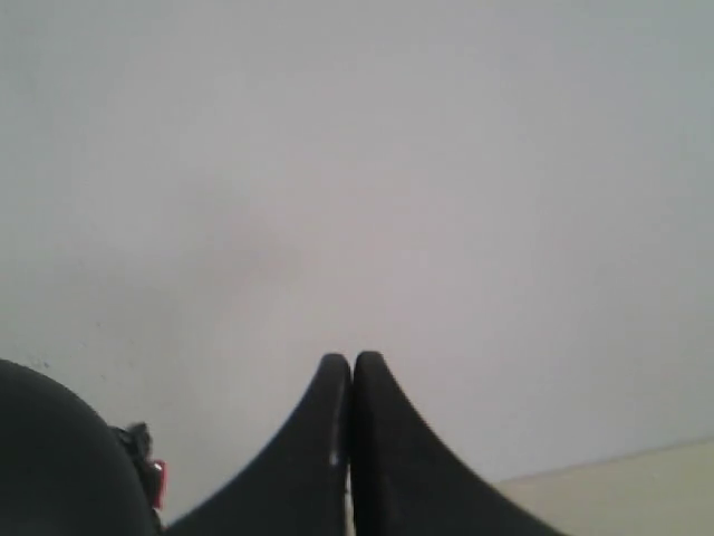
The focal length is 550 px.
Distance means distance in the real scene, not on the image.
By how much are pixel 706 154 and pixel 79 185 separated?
66.5 centimetres

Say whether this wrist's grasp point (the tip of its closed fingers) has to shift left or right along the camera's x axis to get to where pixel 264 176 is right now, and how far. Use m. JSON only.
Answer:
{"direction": "left", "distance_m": 0.097}

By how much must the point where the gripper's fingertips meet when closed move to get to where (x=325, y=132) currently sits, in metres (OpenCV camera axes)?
(-0.032, -0.151, 0.461)

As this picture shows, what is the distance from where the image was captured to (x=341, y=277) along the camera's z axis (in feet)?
2.022

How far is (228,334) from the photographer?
24.98 inches

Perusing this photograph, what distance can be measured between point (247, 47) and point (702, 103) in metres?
0.470

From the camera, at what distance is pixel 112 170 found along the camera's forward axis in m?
0.594

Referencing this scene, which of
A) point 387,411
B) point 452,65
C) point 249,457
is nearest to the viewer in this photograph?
point 387,411

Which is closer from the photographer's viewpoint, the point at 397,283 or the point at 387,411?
the point at 387,411

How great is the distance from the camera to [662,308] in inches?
24.44

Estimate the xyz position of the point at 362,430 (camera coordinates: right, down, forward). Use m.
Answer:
(0.001, 0.031, 0.091)

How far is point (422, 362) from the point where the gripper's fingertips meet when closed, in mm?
535

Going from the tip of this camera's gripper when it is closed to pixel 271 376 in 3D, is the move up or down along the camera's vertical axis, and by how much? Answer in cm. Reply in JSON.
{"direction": "down", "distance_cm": 12.3}

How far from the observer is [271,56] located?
566 mm

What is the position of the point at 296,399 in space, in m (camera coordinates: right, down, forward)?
(-0.071, 0.183, 0.654)

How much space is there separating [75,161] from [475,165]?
16.84 inches

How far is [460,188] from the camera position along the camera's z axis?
1.948ft

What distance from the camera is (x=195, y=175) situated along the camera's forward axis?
1.939ft

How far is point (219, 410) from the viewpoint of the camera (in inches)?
25.96

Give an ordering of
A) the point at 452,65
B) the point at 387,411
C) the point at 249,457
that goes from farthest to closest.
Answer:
the point at 249,457, the point at 452,65, the point at 387,411

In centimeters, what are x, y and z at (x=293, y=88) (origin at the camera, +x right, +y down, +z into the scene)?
(-6.4, -16.2, 57.3)

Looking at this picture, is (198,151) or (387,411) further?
(198,151)

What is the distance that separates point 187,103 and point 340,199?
0.616 feet

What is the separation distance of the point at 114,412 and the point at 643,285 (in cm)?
62.8

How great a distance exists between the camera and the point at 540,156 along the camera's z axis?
58.5cm

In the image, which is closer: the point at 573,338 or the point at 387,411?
the point at 387,411

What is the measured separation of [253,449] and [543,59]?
548 millimetres
